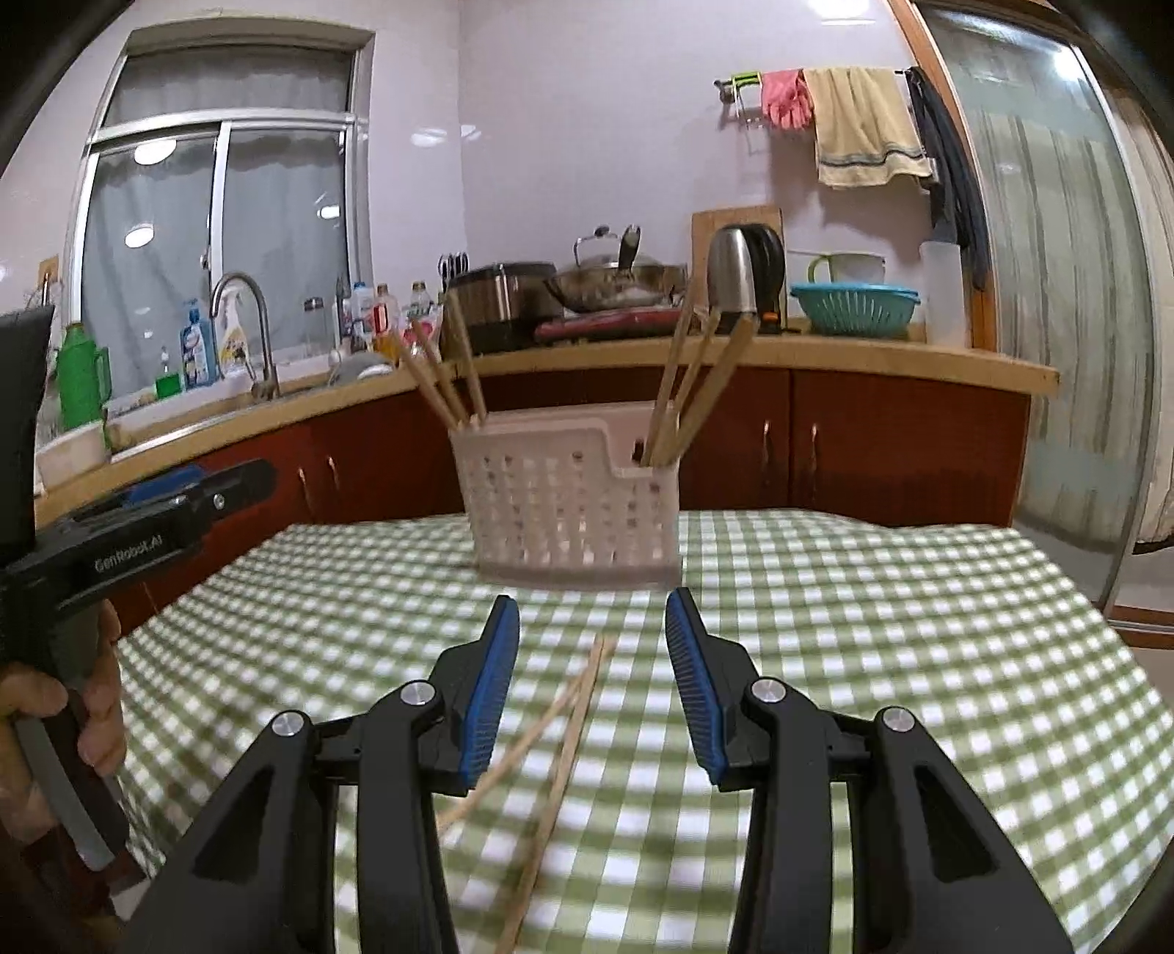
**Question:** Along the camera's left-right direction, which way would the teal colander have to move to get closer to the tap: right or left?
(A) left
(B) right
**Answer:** A

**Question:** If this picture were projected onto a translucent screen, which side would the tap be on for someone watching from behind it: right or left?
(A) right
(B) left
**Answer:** A

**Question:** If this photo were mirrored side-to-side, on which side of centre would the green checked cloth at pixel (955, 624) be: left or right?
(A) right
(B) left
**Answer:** B

